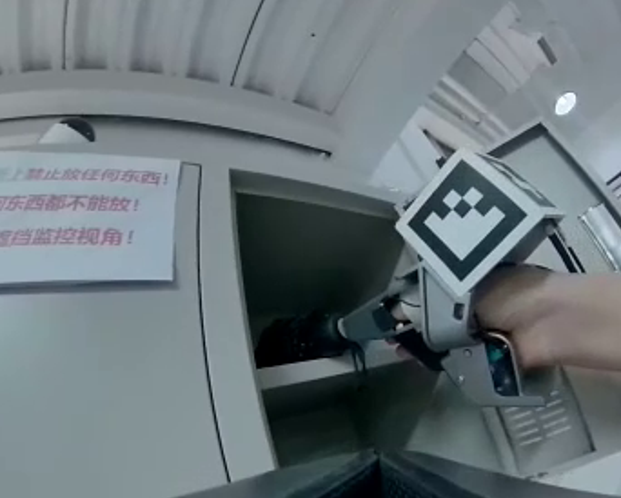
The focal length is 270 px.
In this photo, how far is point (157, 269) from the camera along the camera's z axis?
0.681 ft

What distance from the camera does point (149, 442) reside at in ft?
0.435

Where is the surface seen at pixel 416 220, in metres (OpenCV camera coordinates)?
(0.063, -0.019, 0.160)

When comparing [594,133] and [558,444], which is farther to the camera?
[594,133]

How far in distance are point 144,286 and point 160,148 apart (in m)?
0.992

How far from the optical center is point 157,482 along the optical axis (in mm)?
118

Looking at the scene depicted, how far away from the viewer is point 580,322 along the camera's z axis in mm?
113

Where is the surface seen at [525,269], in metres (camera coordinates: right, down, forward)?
(0.139, 0.007, 0.146)

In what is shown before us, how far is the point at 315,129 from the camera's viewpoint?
124.3 centimetres

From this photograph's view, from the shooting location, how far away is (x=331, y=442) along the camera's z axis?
493 millimetres

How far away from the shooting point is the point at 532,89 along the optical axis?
3252 millimetres

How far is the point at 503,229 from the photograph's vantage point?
0.400 feet

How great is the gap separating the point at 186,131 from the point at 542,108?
196.57 inches

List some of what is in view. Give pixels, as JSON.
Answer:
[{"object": "umbrella", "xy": [298, 340]}]

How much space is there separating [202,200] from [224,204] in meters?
0.021

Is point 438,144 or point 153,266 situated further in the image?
point 438,144

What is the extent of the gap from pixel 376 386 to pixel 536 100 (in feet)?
16.809

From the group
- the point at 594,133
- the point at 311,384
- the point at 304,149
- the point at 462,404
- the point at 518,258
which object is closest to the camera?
the point at 518,258
